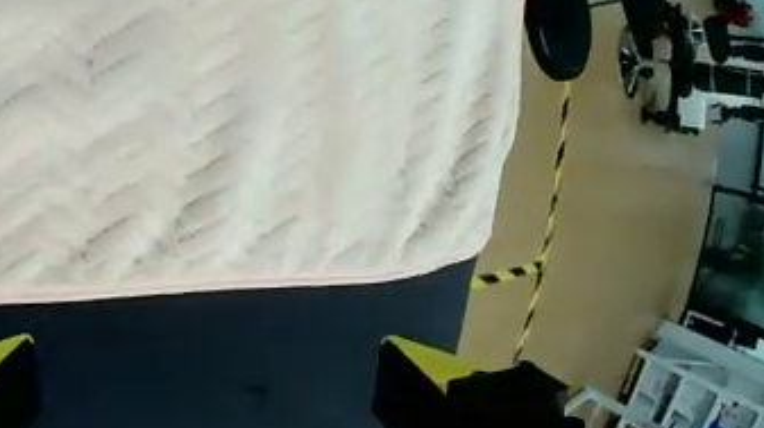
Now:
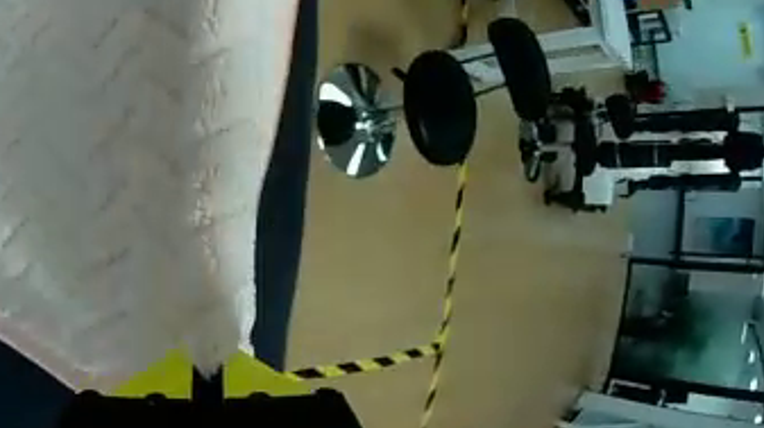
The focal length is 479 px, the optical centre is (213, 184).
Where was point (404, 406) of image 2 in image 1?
[505, 325]
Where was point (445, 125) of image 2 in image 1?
[564, 39]
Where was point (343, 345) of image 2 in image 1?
hidden
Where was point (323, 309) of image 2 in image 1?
hidden
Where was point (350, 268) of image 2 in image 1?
hidden
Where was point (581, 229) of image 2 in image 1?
[671, 150]
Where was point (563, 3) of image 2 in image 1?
out of view
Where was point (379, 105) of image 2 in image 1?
hidden
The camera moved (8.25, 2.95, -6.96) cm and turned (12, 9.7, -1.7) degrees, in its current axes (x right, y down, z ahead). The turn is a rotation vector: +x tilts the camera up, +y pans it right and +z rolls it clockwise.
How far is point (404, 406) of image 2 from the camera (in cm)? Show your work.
Same point in image 1: (505, 325)
Lens distortion: too large to triangulate
Depth by eye: about 157.0 cm
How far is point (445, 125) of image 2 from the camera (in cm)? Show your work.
Same point in image 1: (564, 39)
Lens distortion: too large to triangulate
Depth by eye: about 111.8 cm
